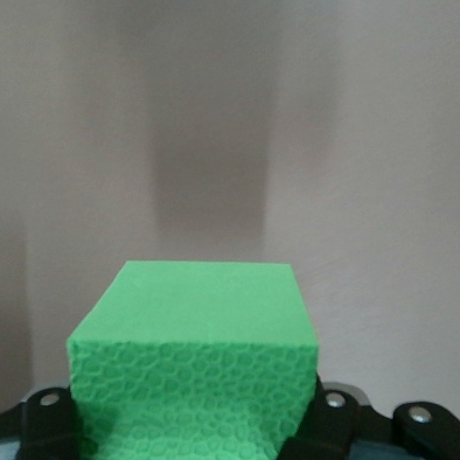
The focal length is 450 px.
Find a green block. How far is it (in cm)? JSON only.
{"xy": [194, 356], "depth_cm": 10.9}
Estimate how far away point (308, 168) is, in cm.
25.1
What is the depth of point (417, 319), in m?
0.26
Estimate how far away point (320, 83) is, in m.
0.24
